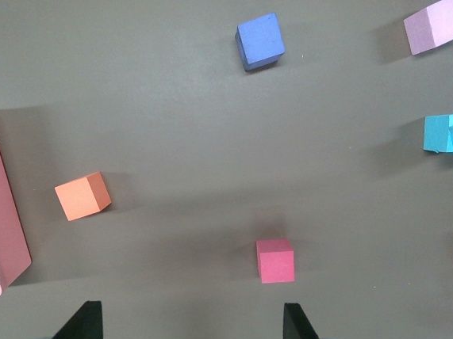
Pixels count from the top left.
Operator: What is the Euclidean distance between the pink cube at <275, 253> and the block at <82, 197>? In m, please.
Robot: Somewhere around 0.340 metres.
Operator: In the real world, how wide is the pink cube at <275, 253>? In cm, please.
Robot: About 6.2 centimetres across.
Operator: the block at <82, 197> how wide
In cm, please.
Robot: Around 7.7 centimetres across.
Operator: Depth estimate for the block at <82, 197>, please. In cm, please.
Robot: Approximately 51.4 centimetres.
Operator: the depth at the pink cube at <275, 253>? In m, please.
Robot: 0.527 metres from the camera.
